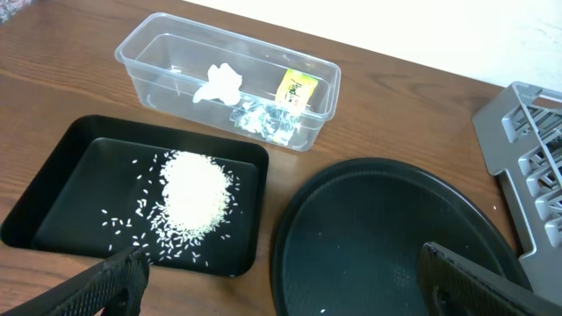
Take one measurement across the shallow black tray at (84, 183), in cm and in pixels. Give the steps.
True size ≈ 27.7 cm
Edges: (34, 178), (261, 209)
Apparent size = sqrt((261 - 34)^2 + (209 - 178)^2) = 229 px
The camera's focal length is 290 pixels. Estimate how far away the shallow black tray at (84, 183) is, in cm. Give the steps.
Distance = focal length * true size / apparent size = 290 * 27.7 / 229 = 35.1 cm
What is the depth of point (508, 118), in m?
0.512
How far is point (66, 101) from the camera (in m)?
0.449
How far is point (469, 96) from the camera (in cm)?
64.8
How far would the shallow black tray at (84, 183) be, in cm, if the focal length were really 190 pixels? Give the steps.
Distance = focal length * true size / apparent size = 190 * 27.7 / 229 = 23.0 cm
